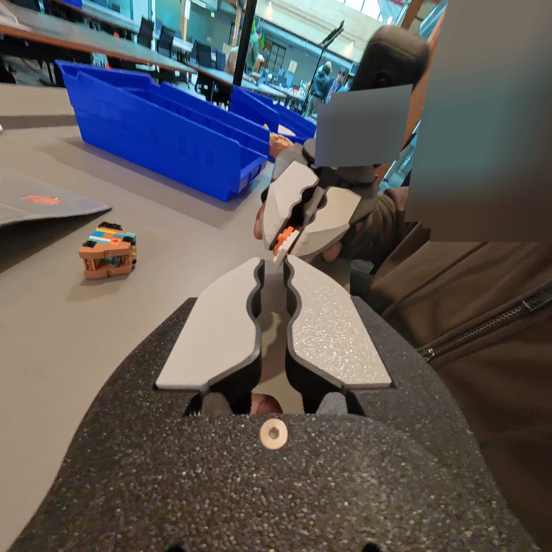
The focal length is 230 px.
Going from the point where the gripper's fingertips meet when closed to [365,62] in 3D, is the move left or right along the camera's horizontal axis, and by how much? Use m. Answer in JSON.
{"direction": "right", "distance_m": 0.064}

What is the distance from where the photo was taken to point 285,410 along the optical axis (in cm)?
19.0

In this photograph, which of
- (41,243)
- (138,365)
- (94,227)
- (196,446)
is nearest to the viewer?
(196,446)

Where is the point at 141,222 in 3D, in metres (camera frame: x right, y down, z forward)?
(-0.175, -0.069, 0.300)

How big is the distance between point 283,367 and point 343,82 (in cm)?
622.5

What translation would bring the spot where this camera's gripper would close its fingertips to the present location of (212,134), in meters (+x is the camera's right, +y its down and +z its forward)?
(-0.094, -0.200, 0.198)

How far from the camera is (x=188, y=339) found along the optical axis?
7.7 cm

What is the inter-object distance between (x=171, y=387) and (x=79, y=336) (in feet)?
0.553

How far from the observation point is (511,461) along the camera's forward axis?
0.137 meters

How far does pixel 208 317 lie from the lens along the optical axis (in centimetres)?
8.5

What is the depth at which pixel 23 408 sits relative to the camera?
0.455 feet

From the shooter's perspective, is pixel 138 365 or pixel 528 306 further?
pixel 528 306

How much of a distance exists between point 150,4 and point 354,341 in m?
7.615

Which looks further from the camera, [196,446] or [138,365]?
[138,365]

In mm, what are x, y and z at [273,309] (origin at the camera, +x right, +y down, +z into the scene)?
(-3, 39, 268)

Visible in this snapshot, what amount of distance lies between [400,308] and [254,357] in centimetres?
23.8

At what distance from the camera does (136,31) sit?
4.006 m

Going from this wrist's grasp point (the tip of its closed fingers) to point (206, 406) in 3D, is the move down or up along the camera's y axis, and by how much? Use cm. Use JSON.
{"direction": "down", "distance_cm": 4.2}

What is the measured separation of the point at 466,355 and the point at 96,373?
0.277 m

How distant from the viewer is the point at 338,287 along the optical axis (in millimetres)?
100

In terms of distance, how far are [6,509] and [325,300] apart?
7.19 inches

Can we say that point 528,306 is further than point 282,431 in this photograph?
Yes

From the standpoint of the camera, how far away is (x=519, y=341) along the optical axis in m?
0.156

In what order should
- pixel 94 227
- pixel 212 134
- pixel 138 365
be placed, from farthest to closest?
pixel 212 134 → pixel 94 227 → pixel 138 365

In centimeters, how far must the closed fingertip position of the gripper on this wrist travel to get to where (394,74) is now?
15.6

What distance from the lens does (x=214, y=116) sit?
50.8 centimetres

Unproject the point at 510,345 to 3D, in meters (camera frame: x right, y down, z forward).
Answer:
(0.162, 0.048, 0.160)
